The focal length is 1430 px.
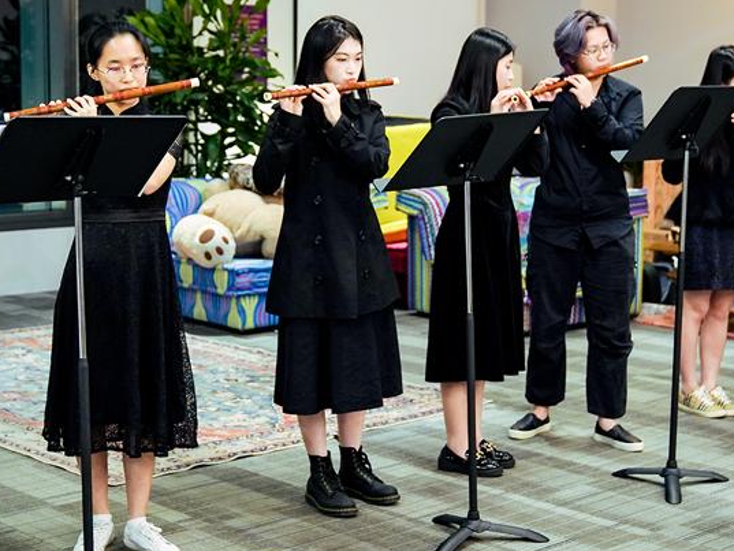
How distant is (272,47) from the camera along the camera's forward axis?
9211 mm

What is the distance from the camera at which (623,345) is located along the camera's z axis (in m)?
4.63

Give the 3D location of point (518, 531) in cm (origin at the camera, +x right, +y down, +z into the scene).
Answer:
(41, 68, 382)

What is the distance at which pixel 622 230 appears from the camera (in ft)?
15.1

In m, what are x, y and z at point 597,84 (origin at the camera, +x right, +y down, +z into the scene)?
(0.74, -0.61, 4.57)

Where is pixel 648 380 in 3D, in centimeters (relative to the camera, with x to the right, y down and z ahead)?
(118, 44, 599)

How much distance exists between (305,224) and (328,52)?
0.48 metres

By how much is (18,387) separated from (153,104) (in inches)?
97.4

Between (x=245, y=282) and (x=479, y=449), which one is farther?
(x=245, y=282)

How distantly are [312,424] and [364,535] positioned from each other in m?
0.37

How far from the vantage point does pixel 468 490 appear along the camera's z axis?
4.31 metres

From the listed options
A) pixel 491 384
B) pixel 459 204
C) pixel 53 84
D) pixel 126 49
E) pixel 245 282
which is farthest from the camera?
pixel 53 84

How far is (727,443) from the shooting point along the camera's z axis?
4.92 metres

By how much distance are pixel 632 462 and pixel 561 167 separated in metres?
0.99

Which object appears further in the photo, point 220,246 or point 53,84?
point 53,84

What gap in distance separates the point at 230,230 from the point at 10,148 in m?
4.24

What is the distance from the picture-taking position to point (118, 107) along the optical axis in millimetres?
3545

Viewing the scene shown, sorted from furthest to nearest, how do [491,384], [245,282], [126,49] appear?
[245,282], [491,384], [126,49]

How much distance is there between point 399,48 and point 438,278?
5.76 m

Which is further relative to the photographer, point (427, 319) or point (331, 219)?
point (427, 319)

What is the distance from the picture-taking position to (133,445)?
3554 millimetres

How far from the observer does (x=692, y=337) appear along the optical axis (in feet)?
17.6

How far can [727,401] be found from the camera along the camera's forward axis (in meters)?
5.36
